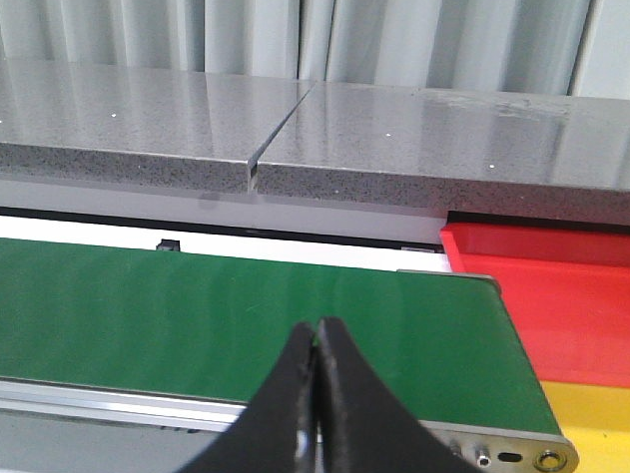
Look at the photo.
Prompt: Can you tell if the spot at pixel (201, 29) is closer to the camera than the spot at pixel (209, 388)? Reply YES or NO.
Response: NO

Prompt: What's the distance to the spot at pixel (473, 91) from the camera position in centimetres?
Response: 105.8 cm

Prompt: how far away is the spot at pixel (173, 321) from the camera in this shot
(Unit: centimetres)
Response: 31.7 cm

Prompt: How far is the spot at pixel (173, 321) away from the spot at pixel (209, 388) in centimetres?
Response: 6.6 cm

